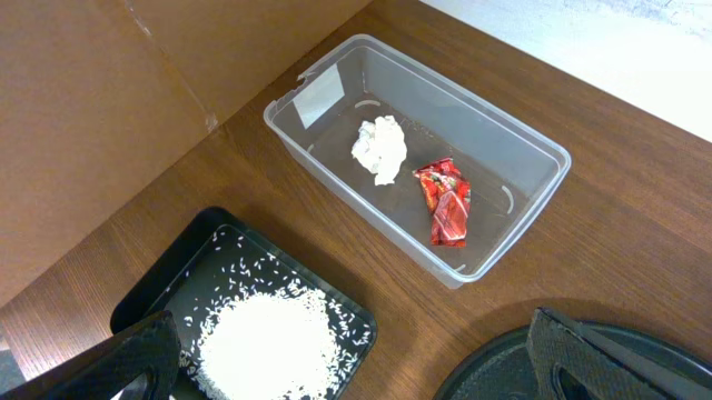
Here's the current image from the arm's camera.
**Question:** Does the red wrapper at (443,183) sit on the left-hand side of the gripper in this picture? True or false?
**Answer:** false

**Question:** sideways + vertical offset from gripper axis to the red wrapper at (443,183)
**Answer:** right 104 mm, down 104 mm

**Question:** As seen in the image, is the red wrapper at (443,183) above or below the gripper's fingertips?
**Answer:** above

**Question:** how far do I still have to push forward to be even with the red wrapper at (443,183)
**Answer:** approx. 336 mm

